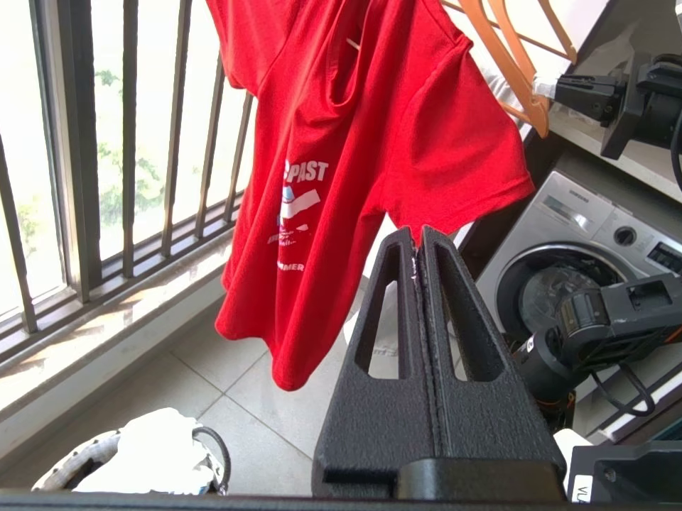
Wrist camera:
<question>Okay, how far behind the surface at (25, 456) does the surface at (584, 181) sit?</question>
<answer>The surface at (584, 181) sits 0.19 metres further back.</answer>
<question>Range to the surface at (212, 262)?</question>
<answer>The camera is 1.49 metres from the surface at (212, 262).</answer>
<question>Which lies at a shorter distance from the camera: the surface at (84, 37) or the surface at (484, 280)?</question>
<answer>The surface at (84, 37) is in front.</answer>
<question>Quick one: depth of the surface at (172, 25)?</question>
<answer>Approximately 0.98 metres.</answer>
<question>Looking at this photo, what's the depth of the surface at (671, 431)?</question>
<answer>1.42 metres or so.</answer>
<question>Kindly provide the distance between the surface at (584, 181) and the surface at (484, 280).</question>
<answer>~0.45 metres</answer>
